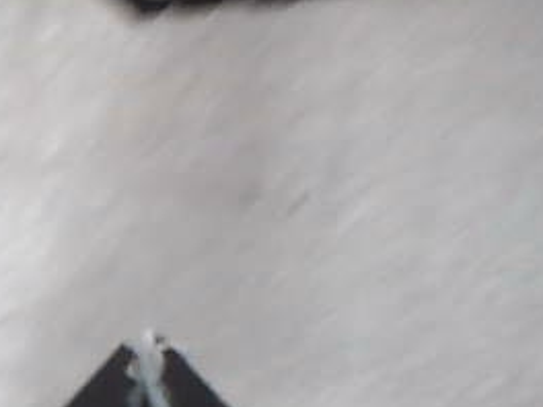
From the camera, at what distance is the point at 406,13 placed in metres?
0.416

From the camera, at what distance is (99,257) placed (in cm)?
44.1

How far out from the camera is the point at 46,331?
43.7 centimetres

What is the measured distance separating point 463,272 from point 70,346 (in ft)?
0.600

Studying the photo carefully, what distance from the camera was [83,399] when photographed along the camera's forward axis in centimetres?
10.8

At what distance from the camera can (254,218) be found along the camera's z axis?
411mm

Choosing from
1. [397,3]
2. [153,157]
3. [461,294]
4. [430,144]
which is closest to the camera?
[461,294]

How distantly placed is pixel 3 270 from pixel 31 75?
11.8 centimetres

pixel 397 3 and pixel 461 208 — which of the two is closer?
pixel 461 208

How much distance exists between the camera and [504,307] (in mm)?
349

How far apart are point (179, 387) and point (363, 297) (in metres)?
0.265

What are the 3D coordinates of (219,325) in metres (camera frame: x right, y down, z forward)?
(-0.022, 0.052, 0.397)

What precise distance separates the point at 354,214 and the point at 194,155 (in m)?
0.090

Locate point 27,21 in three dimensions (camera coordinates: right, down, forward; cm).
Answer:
(-14.3, -10.8, 53.3)

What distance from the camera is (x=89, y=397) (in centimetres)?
10.8

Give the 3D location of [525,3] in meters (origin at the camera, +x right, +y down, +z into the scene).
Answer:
(0.102, -0.082, 0.393)

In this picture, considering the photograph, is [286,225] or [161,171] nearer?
[286,225]

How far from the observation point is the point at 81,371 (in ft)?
1.377

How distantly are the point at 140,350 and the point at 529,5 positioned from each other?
12.27 inches

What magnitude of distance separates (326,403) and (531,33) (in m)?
0.169

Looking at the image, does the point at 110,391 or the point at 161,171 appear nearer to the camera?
the point at 110,391

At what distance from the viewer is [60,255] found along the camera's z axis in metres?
0.451

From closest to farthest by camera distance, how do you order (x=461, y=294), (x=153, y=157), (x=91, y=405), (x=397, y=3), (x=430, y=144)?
(x=91, y=405) < (x=461, y=294) < (x=430, y=144) < (x=397, y=3) < (x=153, y=157)
